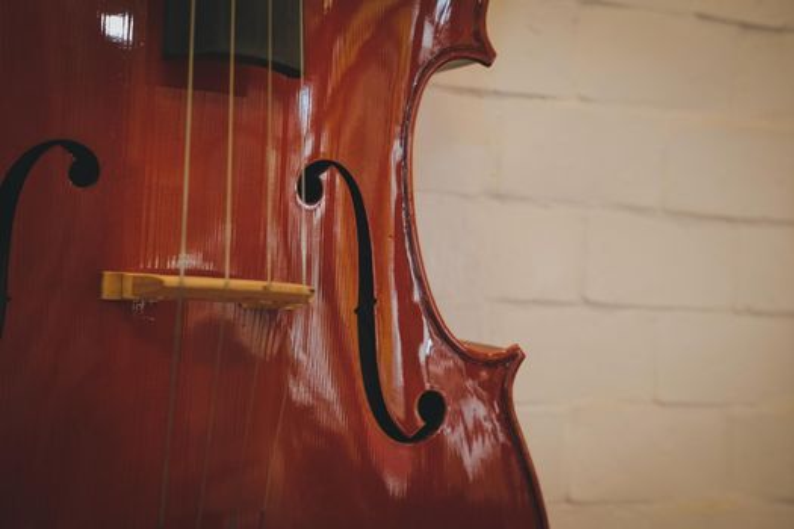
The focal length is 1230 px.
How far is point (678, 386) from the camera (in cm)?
76.0
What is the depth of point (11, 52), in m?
0.506
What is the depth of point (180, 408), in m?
0.504
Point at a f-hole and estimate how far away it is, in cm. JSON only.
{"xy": [366, 315], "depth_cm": 54.1}
